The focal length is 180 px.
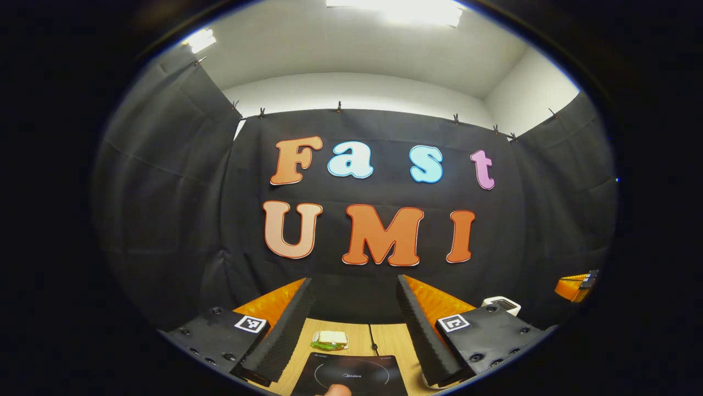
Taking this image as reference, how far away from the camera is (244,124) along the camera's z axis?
3.257 feet

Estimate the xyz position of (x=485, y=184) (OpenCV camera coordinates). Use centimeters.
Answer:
(78.3, -10.0, 79.5)

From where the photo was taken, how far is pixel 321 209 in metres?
0.815

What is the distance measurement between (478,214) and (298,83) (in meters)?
2.157

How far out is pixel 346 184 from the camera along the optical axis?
2.759 feet

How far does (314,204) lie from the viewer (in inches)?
32.48

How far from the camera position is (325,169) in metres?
0.869

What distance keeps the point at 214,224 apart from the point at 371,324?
103.9 centimetres

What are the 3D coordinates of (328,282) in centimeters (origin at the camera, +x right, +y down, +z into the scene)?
(-10.6, 45.5, 75.7)

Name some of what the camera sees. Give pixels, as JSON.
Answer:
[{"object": "induction cooktop", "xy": [351, 374]}]

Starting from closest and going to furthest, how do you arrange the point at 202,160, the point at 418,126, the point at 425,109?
1. the point at 202,160
2. the point at 418,126
3. the point at 425,109

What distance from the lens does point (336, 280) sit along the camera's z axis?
75.7 centimetres

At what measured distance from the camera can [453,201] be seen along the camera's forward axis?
2.569 ft

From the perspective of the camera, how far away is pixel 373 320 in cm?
71.4

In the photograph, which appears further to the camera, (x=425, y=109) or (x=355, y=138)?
(x=425, y=109)

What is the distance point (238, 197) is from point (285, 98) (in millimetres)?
1338

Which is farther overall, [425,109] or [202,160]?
[425,109]

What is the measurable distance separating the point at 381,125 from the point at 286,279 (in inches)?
43.22
